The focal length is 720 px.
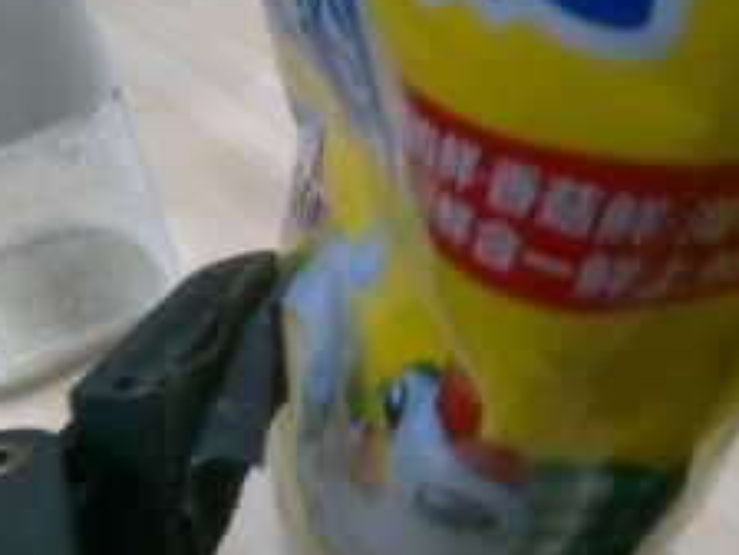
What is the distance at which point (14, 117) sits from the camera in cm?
17.4

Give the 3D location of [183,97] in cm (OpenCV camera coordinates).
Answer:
(-8.1, -8.0, 32.7)

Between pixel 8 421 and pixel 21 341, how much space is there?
21 mm

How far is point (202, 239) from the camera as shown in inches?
9.78

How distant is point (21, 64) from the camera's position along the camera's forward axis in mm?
169

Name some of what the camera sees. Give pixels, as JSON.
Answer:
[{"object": "pouch", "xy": [562, 180]}]

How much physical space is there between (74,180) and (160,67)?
180mm

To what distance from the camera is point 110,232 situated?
20.6 cm

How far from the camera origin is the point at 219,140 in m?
0.296

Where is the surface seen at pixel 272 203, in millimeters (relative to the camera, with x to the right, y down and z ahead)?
(-33, -27, 261)

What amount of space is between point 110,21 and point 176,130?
15.0 centimetres

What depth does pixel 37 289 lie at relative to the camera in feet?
0.657

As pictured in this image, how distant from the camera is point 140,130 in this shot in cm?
30.8

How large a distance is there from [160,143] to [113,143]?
0.339 ft

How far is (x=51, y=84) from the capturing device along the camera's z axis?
0.176 meters
